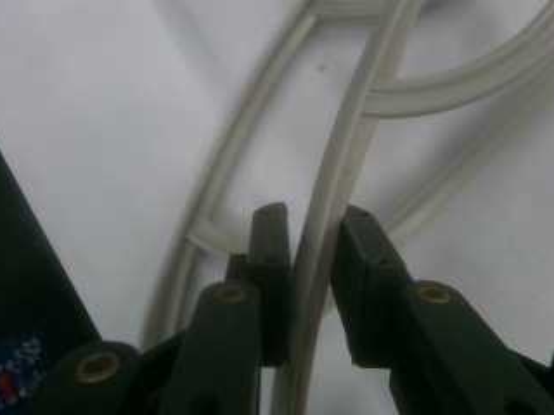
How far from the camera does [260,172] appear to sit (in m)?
0.156

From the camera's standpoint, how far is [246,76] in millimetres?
159

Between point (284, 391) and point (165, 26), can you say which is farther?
point (165, 26)

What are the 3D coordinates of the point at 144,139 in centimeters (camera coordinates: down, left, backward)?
(-2.9, 5.7, -16.0)

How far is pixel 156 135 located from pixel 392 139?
9.8cm

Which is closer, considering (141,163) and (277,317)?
(277,317)

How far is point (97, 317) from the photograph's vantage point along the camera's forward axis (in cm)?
15.6

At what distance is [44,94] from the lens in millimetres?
164

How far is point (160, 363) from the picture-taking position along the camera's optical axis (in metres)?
0.061

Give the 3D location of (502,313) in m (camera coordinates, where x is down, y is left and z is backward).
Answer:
(0.041, -0.088, -0.146)

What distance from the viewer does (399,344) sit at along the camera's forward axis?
0.070 m

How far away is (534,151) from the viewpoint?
0.149 meters

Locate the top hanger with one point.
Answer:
[338,185]

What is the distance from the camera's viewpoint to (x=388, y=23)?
0.399ft

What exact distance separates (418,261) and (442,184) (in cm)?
3.2

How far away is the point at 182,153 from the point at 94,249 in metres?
0.056

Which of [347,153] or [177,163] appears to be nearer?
[347,153]

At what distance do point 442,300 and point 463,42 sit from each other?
13.0 cm
